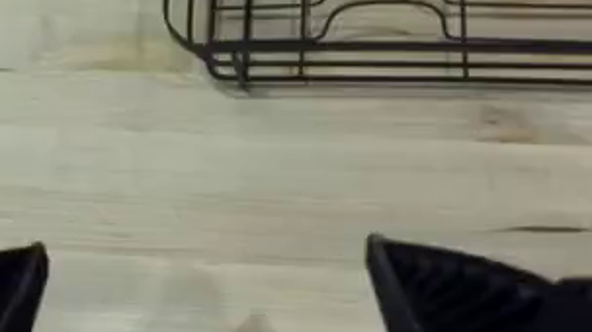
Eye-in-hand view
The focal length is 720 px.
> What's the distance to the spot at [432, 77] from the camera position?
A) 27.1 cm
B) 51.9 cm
B
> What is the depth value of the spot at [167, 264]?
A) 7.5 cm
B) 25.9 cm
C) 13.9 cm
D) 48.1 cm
D
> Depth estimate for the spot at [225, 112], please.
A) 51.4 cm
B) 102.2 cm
A
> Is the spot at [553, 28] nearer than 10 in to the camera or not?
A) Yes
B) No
B
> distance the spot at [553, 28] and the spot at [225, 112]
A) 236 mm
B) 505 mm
A
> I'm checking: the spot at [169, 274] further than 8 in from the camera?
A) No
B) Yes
B
